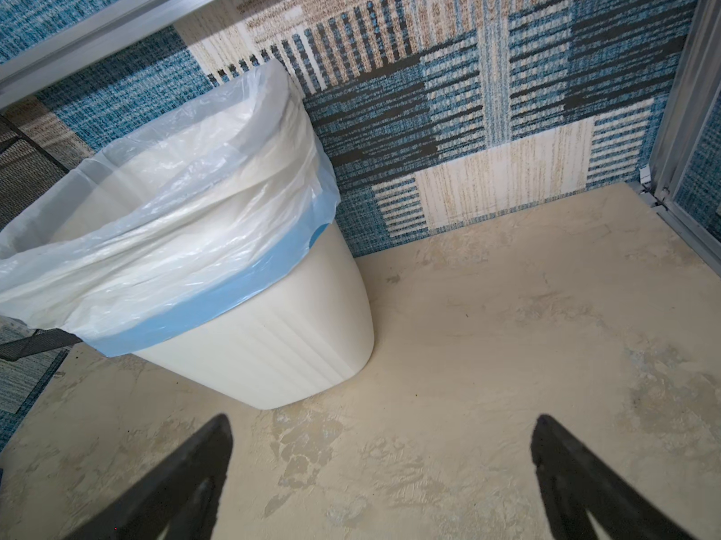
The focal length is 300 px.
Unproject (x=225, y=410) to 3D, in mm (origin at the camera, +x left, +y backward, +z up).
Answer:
(188, -450, -187)

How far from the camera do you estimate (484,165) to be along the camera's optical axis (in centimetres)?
44.4

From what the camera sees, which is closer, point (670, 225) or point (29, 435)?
point (670, 225)

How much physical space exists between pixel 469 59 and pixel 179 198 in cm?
35.4

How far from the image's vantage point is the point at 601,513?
6.3cm

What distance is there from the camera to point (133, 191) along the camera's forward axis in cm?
37.5

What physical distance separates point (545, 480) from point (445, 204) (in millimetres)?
445

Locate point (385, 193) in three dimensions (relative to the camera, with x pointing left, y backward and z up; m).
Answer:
(-0.042, -0.487, 0.115)

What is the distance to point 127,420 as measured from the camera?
1.684ft

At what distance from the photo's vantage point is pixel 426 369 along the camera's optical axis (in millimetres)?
372

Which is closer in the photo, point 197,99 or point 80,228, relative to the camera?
point 80,228

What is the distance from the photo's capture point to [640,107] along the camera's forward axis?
14.68 inches

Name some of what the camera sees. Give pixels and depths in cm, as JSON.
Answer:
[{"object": "white ribbed bin", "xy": [260, 356], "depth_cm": 30.9}]

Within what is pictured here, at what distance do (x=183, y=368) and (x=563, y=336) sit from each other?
401mm

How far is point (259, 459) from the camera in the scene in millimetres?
386

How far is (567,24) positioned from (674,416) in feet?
1.292

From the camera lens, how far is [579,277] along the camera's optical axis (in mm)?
366

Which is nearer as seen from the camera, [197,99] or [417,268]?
[197,99]
